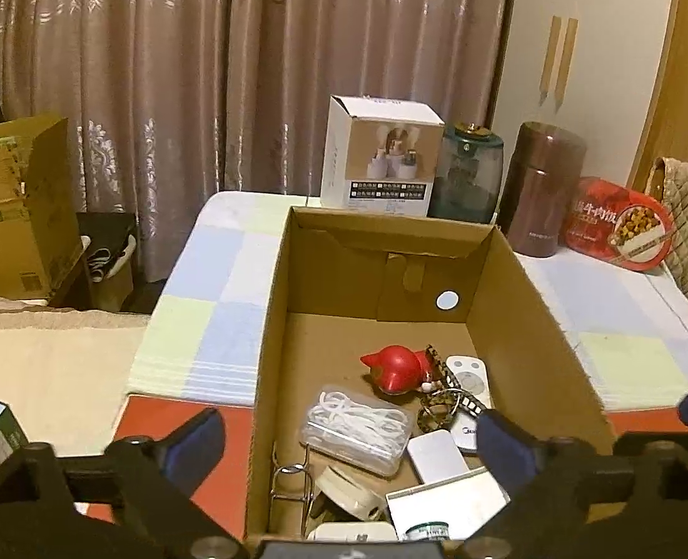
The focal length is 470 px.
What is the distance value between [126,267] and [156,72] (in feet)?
2.244

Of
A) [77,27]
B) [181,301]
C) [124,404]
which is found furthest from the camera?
[77,27]

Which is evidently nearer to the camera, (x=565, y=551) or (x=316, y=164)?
(x=565, y=551)

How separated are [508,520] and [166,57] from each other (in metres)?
1.619

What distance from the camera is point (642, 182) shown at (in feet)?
2.505

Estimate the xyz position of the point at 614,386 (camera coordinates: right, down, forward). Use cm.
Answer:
(30.9, 12.0, 46.0)

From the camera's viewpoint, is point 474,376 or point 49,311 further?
point 49,311

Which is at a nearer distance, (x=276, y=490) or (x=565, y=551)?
(x=565, y=551)

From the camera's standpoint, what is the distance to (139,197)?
5.365 feet

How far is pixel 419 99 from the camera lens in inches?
57.02

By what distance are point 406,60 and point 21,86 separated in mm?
1402

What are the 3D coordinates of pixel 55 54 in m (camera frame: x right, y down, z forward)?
(-1.011, -0.802, 1.272)

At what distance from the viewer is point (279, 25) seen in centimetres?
130.7

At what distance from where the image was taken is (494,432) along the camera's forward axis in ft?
0.396

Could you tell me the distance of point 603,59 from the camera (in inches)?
32.45

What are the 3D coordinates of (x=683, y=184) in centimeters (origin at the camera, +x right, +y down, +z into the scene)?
(64.4, -19.0, 70.5)

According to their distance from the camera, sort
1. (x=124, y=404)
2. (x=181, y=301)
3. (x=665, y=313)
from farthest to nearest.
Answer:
(x=665, y=313) > (x=181, y=301) > (x=124, y=404)

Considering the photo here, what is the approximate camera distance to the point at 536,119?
1.162 meters

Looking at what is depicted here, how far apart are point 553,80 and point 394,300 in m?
0.882

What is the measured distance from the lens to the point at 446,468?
34.2 centimetres

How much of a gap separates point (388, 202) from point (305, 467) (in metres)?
0.410

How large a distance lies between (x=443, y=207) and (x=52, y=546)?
0.674 metres

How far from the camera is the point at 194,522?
2.57 inches
